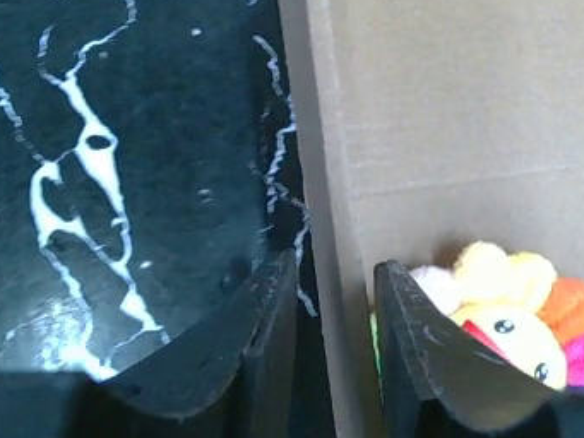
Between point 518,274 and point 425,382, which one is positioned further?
point 518,274

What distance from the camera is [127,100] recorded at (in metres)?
0.197

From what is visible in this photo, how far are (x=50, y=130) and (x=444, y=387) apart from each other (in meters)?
0.151

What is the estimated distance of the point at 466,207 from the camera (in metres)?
0.201

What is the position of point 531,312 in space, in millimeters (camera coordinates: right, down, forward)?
(64, 25, 174)

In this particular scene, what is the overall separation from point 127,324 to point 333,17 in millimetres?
109

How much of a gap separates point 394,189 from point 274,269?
7.7 cm

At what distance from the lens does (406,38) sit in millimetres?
205

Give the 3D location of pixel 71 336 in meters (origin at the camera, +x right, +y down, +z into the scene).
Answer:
(-0.060, 0.032, 0.189)

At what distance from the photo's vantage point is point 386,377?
12.5cm

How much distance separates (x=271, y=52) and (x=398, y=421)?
132 millimetres

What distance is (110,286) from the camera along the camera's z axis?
191mm

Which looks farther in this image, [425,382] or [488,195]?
[488,195]

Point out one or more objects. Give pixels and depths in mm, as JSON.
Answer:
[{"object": "toy", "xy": [526, 315], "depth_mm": 169}]

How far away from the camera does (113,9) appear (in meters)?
0.200

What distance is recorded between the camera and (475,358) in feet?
0.290

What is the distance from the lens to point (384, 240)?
198 millimetres

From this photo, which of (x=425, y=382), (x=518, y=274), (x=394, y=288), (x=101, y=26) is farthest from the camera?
(x=101, y=26)
